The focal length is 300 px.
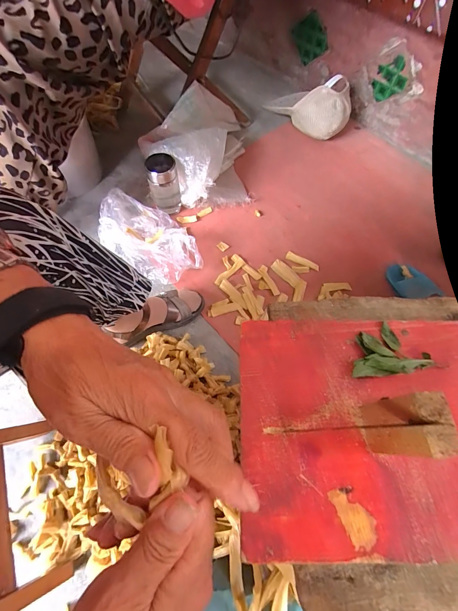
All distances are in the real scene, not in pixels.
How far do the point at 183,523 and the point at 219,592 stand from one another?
477 millimetres

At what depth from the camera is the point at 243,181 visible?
2.960 ft

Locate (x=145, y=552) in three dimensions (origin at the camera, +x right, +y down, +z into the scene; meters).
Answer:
(-0.041, 0.120, 0.147)

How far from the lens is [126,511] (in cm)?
16.0

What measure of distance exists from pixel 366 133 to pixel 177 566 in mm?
1219

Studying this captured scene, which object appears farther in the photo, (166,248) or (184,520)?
(166,248)

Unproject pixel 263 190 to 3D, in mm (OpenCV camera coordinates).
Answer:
(102, -341, 889)

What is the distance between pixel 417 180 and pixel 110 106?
98.6cm

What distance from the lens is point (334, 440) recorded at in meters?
0.22

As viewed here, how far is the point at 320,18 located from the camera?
2.953 feet

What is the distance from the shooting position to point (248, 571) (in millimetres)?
501

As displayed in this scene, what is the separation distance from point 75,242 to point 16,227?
3.42 inches

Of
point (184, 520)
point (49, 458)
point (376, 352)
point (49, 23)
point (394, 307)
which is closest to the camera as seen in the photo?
point (184, 520)

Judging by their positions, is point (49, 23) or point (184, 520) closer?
point (184, 520)

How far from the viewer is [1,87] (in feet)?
1.45

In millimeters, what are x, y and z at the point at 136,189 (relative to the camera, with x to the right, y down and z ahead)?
(-275, -344, 889)

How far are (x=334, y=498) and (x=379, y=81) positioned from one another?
1124 mm

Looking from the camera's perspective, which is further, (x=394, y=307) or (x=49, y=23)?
(x=49, y=23)

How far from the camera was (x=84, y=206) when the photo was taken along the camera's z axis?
0.84 m

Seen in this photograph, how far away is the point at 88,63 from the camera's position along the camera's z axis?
49.7 cm

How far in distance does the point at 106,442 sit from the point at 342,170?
3.294 ft

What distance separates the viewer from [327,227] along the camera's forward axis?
82.8 centimetres

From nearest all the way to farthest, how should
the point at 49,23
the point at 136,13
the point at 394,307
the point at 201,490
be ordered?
the point at 201,490 → the point at 394,307 → the point at 49,23 → the point at 136,13
